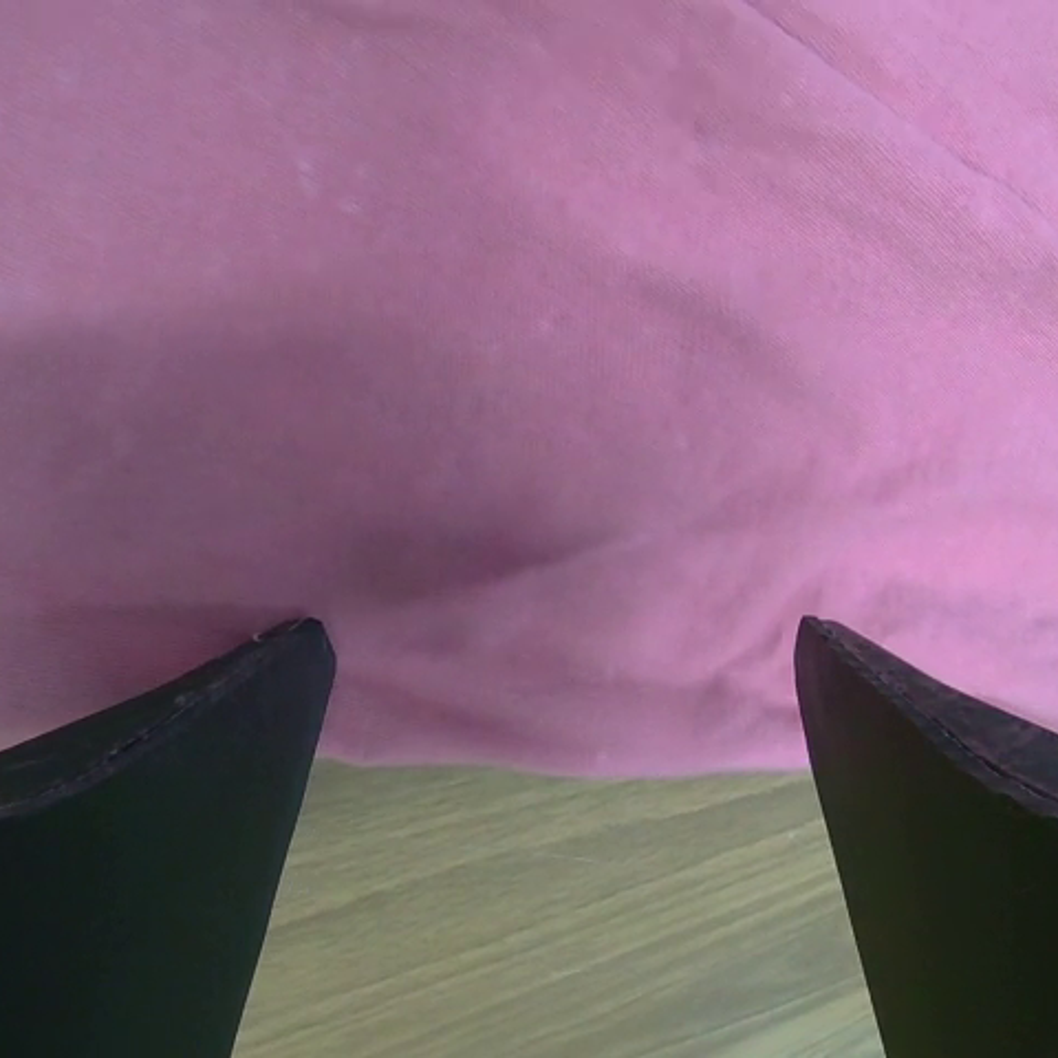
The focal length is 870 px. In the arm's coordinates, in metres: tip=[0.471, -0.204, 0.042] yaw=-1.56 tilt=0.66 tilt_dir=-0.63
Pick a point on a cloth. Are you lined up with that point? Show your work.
Cloth: at (560, 347)
Going straight down, the gripper lands at: (519, 591)
Error right in the image ≈ 0.008 m
Error up in the image ≈ 0.046 m
Image right, in the arm's axes = (cos(yaw), sin(yaw)) = (cos(-1.56), sin(-1.56)) = (0.011, -1.000)
Image up, in the arm's axes = (-sin(yaw), cos(yaw)) = (1.000, 0.011)
Move = error right · image right + error up · image up = 0.008 · (0.011, -1.000) + 0.046 · (1.000, 0.011) = (0.046, -0.007) m
New position = tip + move = (0.471, -0.204) + (0.046, -0.007) = (0.517, -0.211) m
Distance to move = √(0.046² + (-0.007)²) = 0.047 m
Lined up (within 0.02 m)? 0.047 ≥ 0.02, so no
